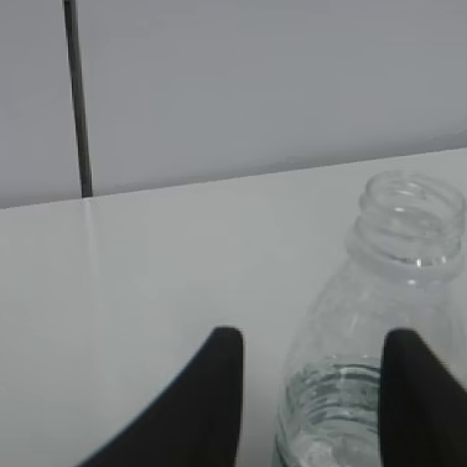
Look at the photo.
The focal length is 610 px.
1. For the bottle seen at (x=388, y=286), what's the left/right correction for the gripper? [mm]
Right: 20 mm
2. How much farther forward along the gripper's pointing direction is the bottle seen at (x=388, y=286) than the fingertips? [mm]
51 mm
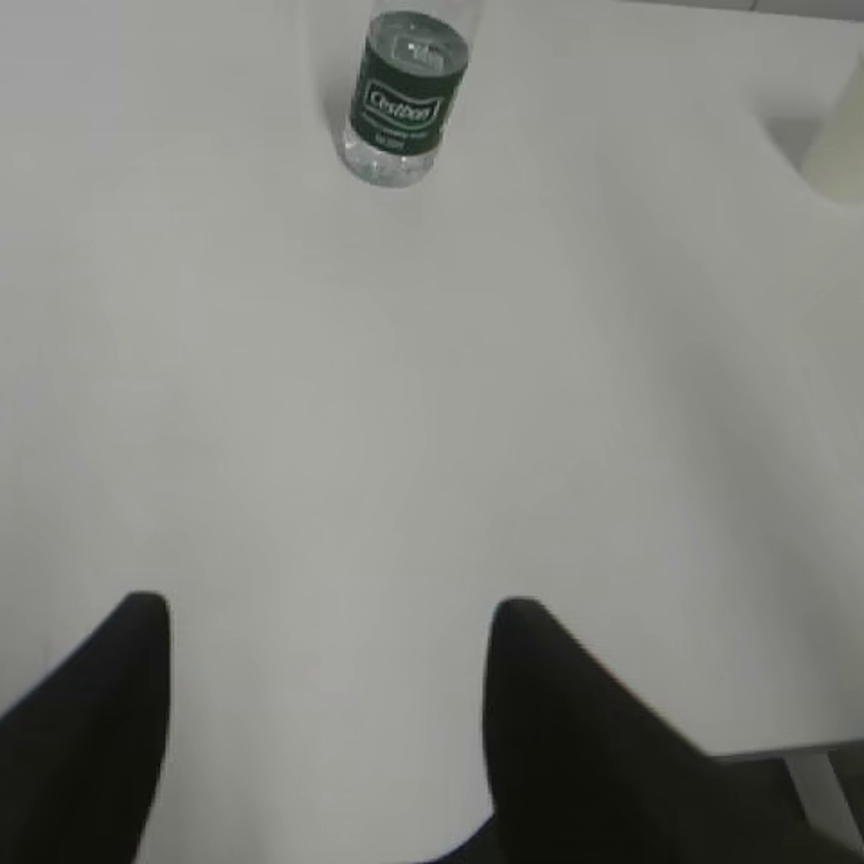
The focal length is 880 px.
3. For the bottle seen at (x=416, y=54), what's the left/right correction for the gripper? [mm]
Right: 44 mm
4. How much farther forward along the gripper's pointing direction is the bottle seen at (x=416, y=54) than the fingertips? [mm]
403 mm
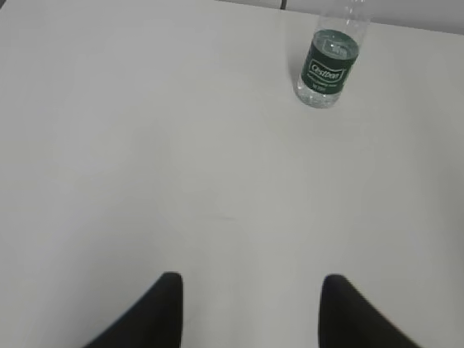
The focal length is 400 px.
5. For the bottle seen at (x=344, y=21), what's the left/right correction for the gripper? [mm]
Right: 102 mm
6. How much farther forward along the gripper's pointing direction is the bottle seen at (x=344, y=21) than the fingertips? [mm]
391 mm
